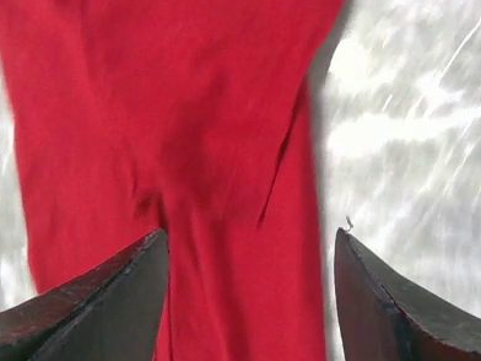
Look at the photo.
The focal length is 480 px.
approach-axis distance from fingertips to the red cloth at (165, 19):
0.179 metres.
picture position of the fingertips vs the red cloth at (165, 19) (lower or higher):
Lower.
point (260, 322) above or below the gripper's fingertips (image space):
Below.
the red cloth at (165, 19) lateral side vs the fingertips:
Left.
